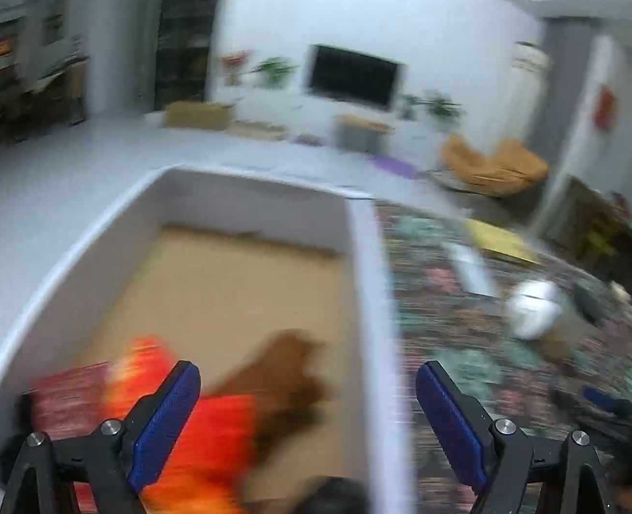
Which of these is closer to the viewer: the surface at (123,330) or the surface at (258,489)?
the surface at (258,489)
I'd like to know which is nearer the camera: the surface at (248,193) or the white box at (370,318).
the white box at (370,318)
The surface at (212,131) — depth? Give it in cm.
256.1 centimetres
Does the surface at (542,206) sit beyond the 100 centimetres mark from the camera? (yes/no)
yes
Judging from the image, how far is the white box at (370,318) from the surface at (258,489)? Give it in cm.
17.5 centimetres
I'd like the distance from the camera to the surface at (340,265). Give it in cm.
44.5 centimetres
